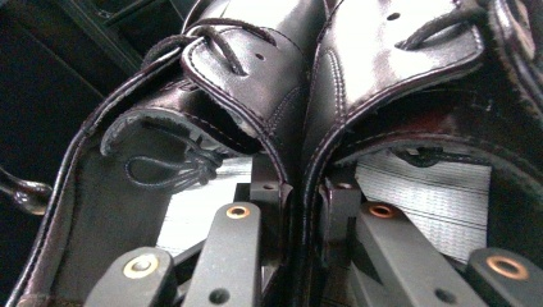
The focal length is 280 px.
Seen from the camera, pixel 341,197 lies at a depth of 74 mm.
Along the camera's viewing axis, pixel 424,264 is 54 mm out.
The picture puts pixel 228,273 at a depth of 51 mm.
Seen from the camera, of pixel 90,69 and pixel 250,215 the further one is pixel 90,69.
From the viewpoint of this photo, pixel 85,86 is 939 mm away.
